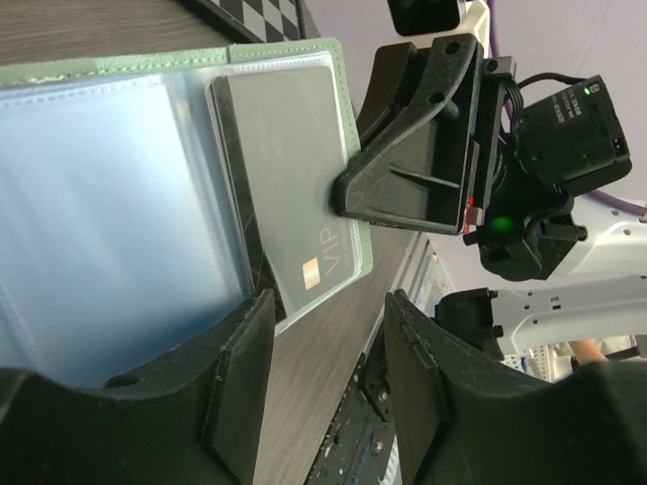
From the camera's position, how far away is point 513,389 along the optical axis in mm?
64

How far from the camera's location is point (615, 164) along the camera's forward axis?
0.274 meters

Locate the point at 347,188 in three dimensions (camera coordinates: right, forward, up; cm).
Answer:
(1.0, 17.3, 2.1)

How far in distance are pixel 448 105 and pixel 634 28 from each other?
55.0 centimetres

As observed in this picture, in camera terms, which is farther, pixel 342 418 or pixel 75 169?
pixel 342 418

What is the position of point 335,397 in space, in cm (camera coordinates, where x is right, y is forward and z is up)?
(1.2, 45.3, -16.2)

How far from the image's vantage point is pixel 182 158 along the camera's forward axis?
13.0 centimetres

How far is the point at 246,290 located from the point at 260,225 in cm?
2.3

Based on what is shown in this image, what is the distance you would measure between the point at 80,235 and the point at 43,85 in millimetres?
37

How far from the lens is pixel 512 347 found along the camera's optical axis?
468 mm

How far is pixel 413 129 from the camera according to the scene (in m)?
0.199

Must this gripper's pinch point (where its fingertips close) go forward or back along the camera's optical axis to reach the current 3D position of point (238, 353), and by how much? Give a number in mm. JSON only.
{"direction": "back", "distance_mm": 58}

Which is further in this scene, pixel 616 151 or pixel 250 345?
pixel 616 151

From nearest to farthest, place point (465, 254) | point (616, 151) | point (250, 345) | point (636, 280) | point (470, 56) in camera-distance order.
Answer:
point (250, 345)
point (470, 56)
point (616, 151)
point (636, 280)
point (465, 254)

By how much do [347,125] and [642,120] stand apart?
2.108ft

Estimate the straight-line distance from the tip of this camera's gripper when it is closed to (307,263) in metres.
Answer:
0.024

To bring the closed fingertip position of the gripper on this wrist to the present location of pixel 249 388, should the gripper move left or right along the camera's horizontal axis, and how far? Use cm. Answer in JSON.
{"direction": "left", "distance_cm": 1.8}

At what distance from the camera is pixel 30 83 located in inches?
4.09

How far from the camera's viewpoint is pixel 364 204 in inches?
7.26

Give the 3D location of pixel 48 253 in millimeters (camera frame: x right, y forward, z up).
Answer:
(-67, 107, -3)

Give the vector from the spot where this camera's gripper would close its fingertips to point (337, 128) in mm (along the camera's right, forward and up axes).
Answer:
(5, 25, 64)

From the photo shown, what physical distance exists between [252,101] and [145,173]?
44 millimetres

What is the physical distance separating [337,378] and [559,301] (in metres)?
0.252

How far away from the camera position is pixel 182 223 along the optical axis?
13.1 cm

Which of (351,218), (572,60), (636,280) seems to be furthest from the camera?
(572,60)

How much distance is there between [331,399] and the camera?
0.446 m

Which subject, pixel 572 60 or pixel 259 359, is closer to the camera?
pixel 259 359
